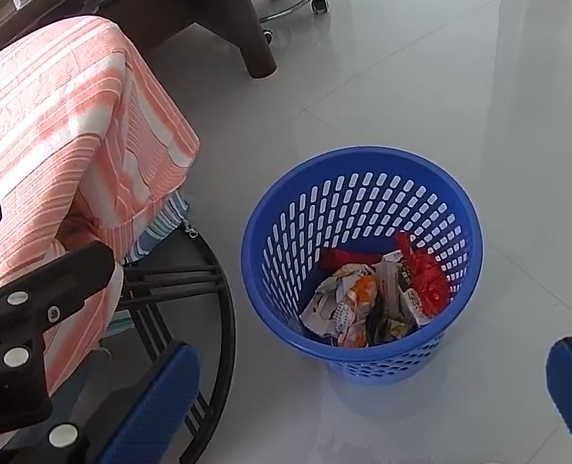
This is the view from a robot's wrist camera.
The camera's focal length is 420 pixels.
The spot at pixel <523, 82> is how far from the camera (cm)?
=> It's roughly 84.2 centimetres from the lens.
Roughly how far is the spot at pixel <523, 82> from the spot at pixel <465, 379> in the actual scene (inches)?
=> Just about 28.2 inches.
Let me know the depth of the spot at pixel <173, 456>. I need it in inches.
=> That's 23.7 inches.
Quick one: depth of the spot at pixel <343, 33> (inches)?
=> The spot at pixel <343, 33> sits about 43.0 inches away.
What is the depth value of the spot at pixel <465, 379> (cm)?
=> Estimated at 55.3 centimetres.
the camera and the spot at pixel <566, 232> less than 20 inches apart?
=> No.
